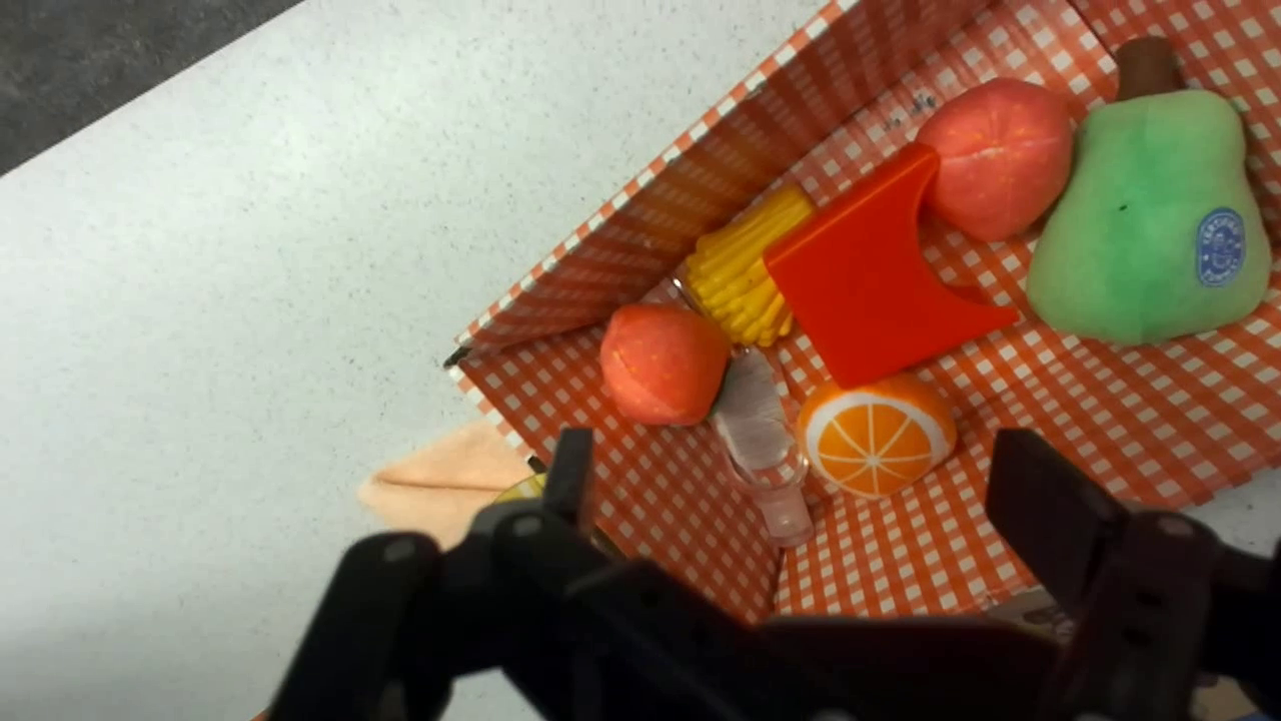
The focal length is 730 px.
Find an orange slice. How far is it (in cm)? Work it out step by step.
Position in the image: (874, 442)
Edge pixels: (801, 446), (956, 429)
Span in the image = sqrt((956 - 801)**2 + (446 - 429)**2) = 156 px
True span ~ 5.9 cm
Distance from the camera = focal length * true span / span in the image = 730 * 5.9 / 156 = 27.6 cm
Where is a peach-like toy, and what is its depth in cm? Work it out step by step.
Position in the image: (996, 158)
Edge pixels: (986, 83), (1016, 235)
Span in the image = sqrt((1016 - 986)**2 + (235 - 83)**2) = 155 px
True span ~ 5.2 cm
Distance from the camera = focal length * true span / span in the image = 730 * 5.2 / 155 = 24.5 cm
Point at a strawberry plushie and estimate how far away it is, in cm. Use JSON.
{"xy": [666, 363], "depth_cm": 27.0}
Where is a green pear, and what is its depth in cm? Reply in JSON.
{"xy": [1146, 220], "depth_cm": 22.3}
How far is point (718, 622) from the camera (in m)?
0.088
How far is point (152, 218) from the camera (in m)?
0.395
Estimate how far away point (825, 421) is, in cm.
29.0
